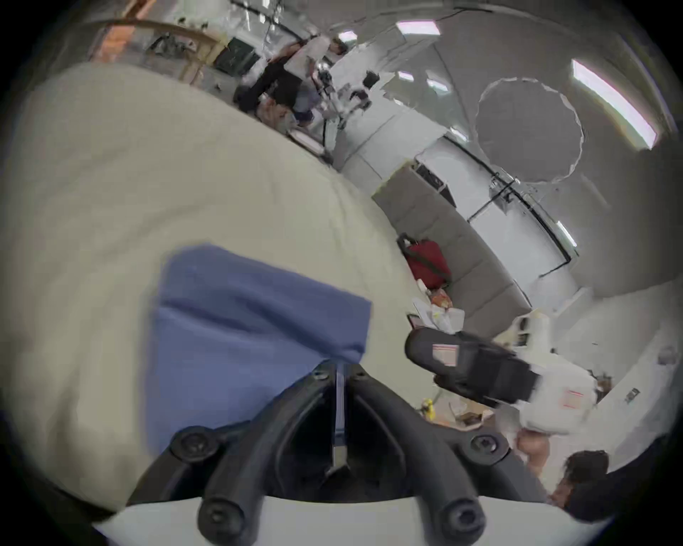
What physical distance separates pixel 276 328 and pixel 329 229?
1.069ft

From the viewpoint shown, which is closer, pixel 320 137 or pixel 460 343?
pixel 460 343

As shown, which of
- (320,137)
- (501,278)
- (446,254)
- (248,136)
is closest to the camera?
(248,136)

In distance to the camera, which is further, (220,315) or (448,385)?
(220,315)

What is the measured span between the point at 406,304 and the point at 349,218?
34.0cm

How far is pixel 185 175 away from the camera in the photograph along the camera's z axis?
0.744 feet

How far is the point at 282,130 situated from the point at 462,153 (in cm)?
674.3

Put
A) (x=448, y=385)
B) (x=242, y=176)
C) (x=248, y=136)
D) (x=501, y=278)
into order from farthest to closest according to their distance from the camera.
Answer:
(x=501, y=278)
(x=248, y=136)
(x=242, y=176)
(x=448, y=385)

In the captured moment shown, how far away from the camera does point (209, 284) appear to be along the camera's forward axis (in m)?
0.168

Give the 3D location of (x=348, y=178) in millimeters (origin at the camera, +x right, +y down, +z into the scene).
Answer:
(114, -1580, 3107)

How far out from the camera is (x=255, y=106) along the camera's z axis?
201.4 cm

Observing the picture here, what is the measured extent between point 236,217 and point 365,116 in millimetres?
4061

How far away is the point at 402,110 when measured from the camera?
2548 mm

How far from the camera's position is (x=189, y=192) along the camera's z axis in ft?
0.711

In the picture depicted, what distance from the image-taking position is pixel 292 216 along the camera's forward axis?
391 millimetres

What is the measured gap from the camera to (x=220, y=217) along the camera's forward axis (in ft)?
0.788

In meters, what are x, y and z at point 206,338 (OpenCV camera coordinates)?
(-0.118, 0.057, 0.146)

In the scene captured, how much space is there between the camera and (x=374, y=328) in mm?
357

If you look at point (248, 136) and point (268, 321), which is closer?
point (268, 321)

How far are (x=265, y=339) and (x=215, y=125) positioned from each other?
59.6 cm

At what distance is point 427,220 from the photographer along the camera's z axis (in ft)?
3.288

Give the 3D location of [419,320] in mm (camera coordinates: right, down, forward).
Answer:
(223, 134, 540)

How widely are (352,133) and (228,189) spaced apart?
12.613 feet
